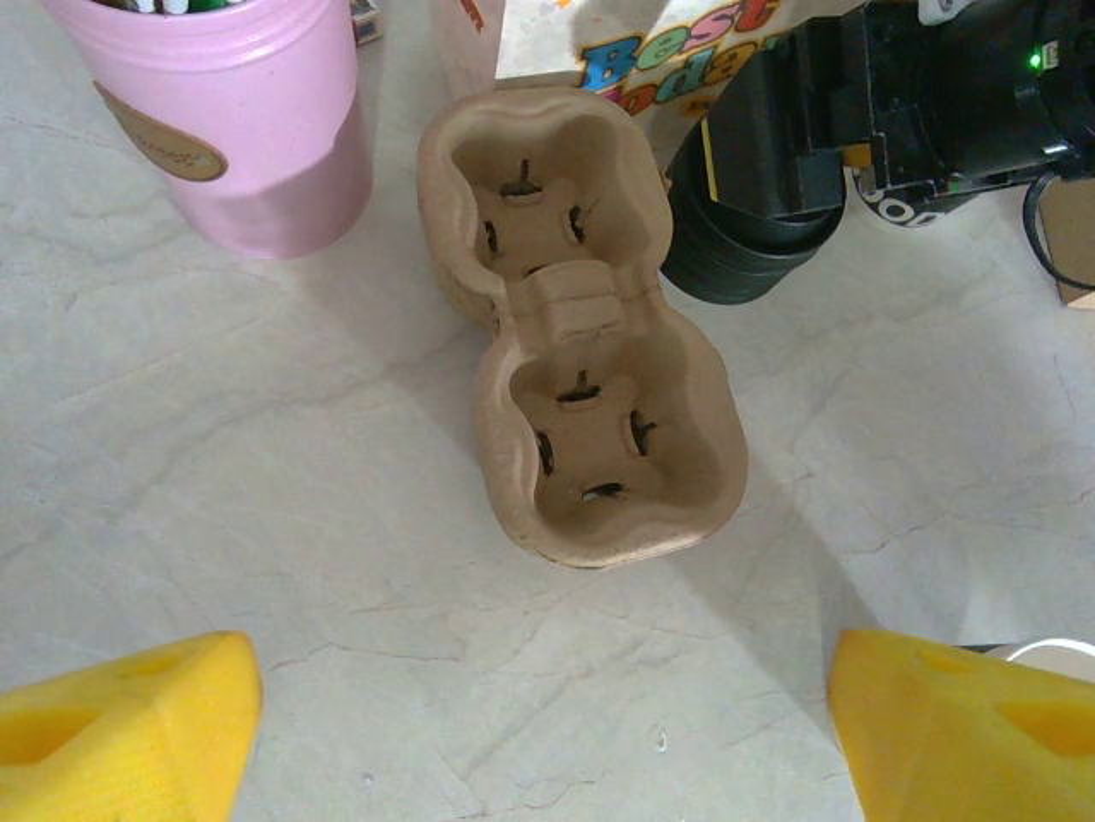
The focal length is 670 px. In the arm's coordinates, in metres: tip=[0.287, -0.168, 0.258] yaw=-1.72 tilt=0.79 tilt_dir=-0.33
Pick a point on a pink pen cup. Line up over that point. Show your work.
Pink pen cup: at (236, 98)
Spot straight below the gripper: (448, 642)
Offset right in the image ≈ -0.091 m
Offset up in the image ≈ 0.191 m
Image right, in the arm's axes = (cos(yaw), sin(yaw)) = (cos(-1.72), sin(-1.72)) = (-0.149, -0.989)
Image up, in the arm's axes = (-sin(yaw), cos(yaw)) = (0.989, -0.149)
Move = offset right × image right + offset up × image up = -0.091 × (-0.149, -0.989) + 0.191 × (0.989, -0.149) = (0.202, 0.062) m
New position = tip + move = (0.287, -0.168) + (0.202, 0.062) = (0.489, -0.106) m
Distance to move = √(0.202² + 0.062²) = 0.211 m
Lined up before moving (within 0.02 m)? 0.211 ≥ 0.02, so no
